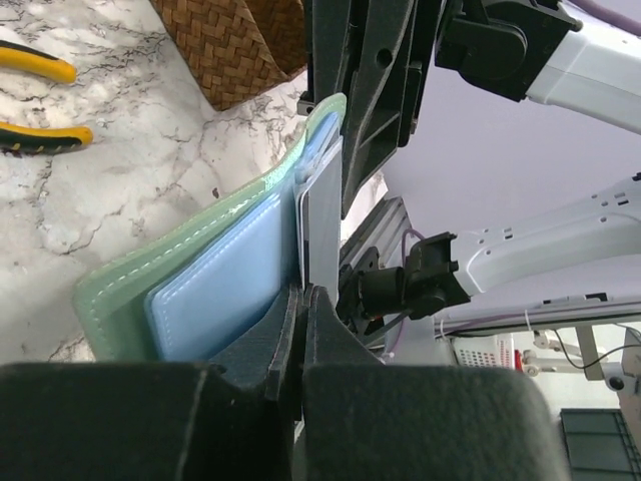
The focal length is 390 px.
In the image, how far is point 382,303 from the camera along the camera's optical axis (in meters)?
0.508

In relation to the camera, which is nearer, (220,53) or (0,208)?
(0,208)

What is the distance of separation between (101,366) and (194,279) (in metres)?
0.054

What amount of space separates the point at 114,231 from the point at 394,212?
22.16 inches

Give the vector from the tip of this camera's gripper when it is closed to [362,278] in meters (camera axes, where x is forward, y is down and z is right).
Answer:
(0.386, 0.026, 0.059)

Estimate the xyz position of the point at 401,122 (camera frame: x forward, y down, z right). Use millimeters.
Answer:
(240, -75, 47)

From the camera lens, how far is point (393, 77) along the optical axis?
0.216 meters

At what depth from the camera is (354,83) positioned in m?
0.197

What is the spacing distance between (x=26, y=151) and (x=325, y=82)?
0.171 meters

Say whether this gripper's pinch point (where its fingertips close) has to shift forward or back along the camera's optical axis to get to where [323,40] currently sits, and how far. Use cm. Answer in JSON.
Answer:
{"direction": "forward", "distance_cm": 4.7}

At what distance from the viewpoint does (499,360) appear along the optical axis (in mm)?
879

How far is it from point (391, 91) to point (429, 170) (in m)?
0.554

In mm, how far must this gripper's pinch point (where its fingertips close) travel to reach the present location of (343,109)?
96

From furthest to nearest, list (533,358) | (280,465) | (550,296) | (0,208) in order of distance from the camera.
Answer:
(533,358) > (550,296) > (0,208) > (280,465)

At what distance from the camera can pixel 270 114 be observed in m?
0.446

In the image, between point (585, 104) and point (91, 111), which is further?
point (585, 104)

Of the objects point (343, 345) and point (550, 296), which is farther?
point (550, 296)

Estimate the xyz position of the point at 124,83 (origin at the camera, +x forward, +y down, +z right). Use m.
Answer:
(0.282, -0.117, -0.144)

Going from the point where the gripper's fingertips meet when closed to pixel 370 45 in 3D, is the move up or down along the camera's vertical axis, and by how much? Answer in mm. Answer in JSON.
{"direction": "up", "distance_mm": 116}

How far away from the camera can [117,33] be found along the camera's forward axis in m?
0.285

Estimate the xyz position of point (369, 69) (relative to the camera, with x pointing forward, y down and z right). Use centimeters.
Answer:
(19.3, -8.7, 2.2)

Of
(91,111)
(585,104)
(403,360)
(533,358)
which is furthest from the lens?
(533,358)

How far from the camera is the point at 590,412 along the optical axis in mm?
2415

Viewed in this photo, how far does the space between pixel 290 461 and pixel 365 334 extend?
0.463 m

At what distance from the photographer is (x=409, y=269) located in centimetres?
49.5

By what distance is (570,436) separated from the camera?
7.566 ft

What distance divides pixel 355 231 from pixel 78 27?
1.348 ft
